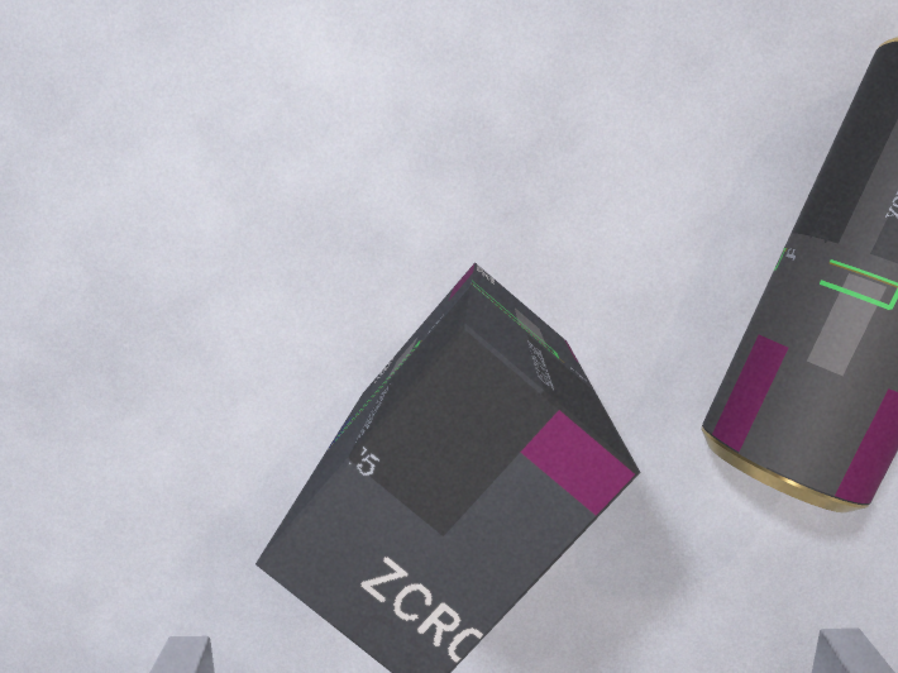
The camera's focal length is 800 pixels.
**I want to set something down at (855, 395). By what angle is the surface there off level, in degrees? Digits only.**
6

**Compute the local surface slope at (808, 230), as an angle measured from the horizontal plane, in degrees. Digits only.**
79

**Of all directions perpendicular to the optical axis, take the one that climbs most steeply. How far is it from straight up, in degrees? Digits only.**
80

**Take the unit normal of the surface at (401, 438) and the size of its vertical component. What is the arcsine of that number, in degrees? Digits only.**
90

